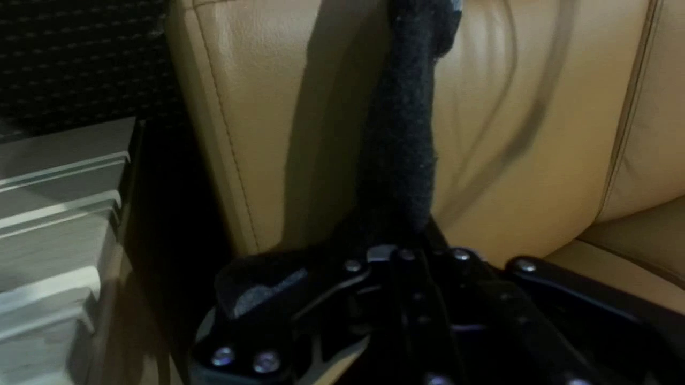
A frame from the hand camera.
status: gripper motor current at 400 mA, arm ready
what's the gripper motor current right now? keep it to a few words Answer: 400 mA
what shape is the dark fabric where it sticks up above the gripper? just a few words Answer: long narrow strip
Would you say the armrest near (257,117) lies more than 300 mm from where the camera is? Answer: no
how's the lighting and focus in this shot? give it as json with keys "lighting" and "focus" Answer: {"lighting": "dim", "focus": "soft"}
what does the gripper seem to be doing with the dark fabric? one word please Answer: holding
